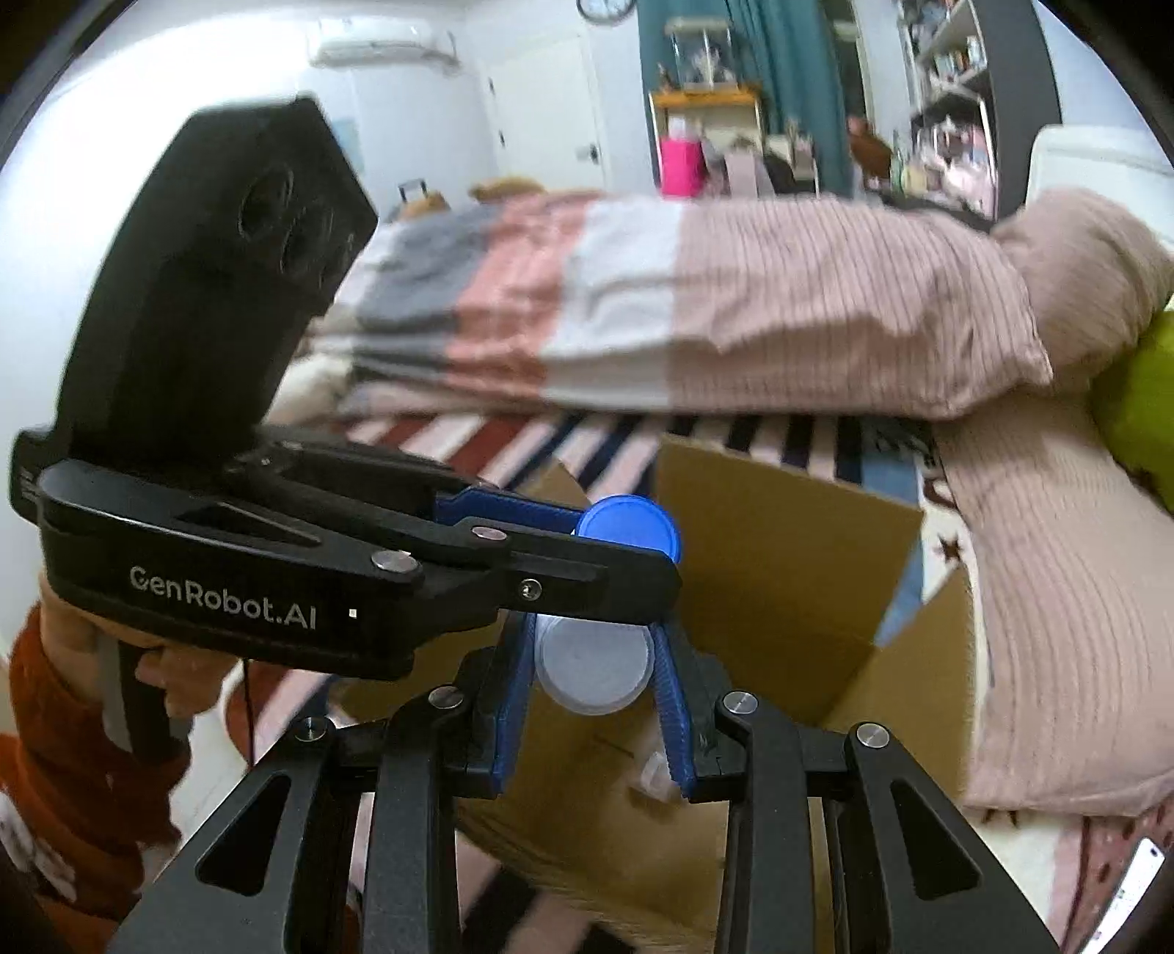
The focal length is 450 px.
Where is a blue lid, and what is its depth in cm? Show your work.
Pixel: (633, 521)
Opposite edges: (589, 510), (679, 535)
Span in the image = sqrt((679 - 589)**2 + (535 - 510)**2) = 93 px
Real span ~ 2.7 cm
Depth = focal length * real span / span in the image = 450 * 2.7 / 93 = 13.1 cm
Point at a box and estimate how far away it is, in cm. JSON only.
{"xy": [792, 564], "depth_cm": 19.6}
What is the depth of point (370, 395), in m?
0.651
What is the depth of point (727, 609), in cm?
22.7
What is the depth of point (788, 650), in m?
0.217
